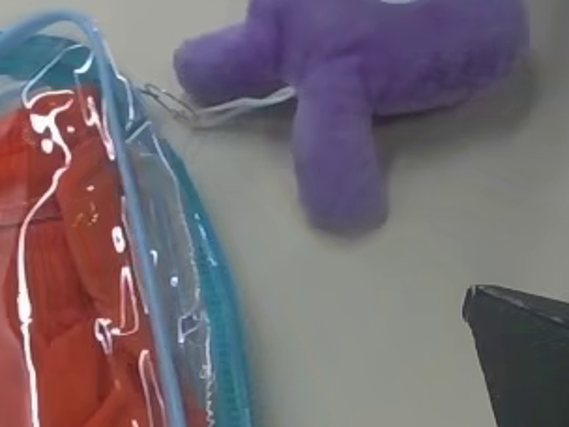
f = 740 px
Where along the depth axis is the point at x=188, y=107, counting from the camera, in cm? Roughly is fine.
Approximately 27 centimetres.
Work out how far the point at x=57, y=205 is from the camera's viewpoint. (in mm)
Approximately 217 millimetres.
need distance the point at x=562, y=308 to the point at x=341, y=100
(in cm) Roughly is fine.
Approximately 15 centimetres.
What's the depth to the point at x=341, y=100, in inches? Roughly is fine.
Approximately 9 inches.
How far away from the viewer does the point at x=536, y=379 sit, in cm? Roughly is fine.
Approximately 9 centimetres.
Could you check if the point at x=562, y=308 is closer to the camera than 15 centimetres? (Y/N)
Y.
